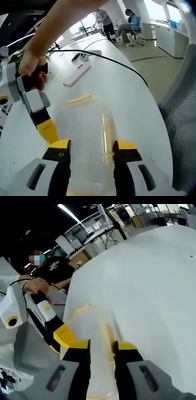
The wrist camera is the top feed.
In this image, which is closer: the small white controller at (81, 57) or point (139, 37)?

The small white controller at (81, 57) is closest.

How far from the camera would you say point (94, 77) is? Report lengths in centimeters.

Close to 33.3 cm.

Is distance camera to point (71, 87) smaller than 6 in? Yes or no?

no

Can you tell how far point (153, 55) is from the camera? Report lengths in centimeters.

Approximately 160.3 cm.

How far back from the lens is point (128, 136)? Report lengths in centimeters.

About 16.2 cm from the camera.

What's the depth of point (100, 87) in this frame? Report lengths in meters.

About 0.285 m from the camera.

